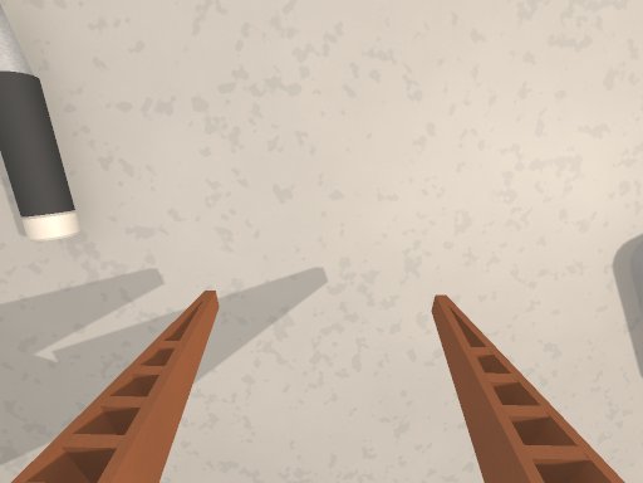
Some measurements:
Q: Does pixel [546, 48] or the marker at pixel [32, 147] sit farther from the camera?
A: pixel [546, 48]
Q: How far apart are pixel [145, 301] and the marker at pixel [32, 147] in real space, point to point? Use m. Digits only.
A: 0.073
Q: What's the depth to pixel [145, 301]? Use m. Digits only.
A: 0.149
